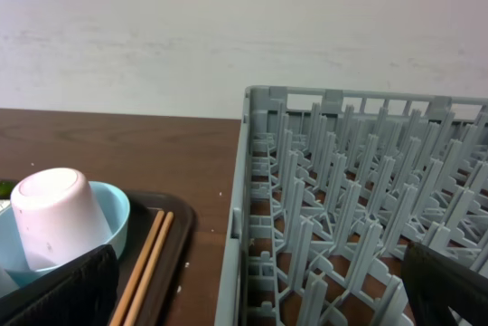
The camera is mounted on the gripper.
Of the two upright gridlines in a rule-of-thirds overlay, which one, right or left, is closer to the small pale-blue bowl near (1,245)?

left

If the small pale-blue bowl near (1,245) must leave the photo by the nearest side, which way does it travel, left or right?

left

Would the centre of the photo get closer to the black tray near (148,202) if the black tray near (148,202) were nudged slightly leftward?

no

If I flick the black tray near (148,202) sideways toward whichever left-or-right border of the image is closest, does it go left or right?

left

